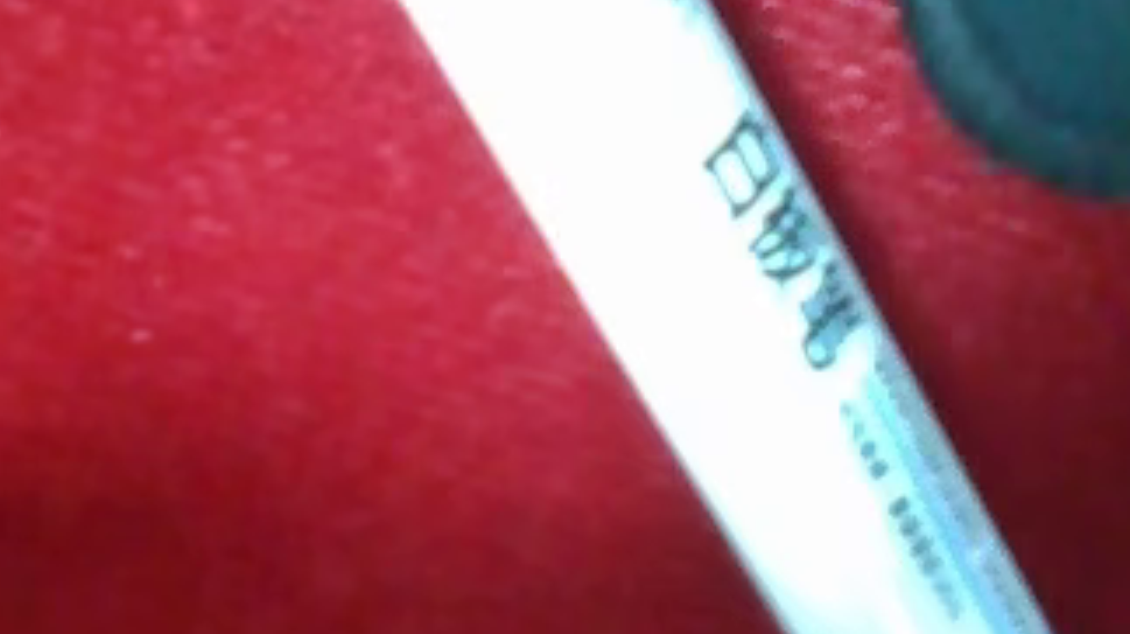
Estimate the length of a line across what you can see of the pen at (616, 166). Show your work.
Real span ≈ 1.6 cm
Edge pixels: (532, 218), (753, 83)
Span in the image = √((753 − 532)² + (218 − 83)²) = 259 px
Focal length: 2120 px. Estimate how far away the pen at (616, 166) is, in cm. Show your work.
Depth = focal length × real span ÷ span in the image = 2120 × 1.6 ÷ 259 = 13.1 cm
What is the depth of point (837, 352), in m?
0.136
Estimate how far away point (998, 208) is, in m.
0.147
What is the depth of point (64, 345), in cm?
14.8
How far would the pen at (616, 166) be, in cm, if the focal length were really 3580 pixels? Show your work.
Depth = focal length × real span ÷ span in the image = 3580 × 1.6 ÷ 259 = 22.1 cm
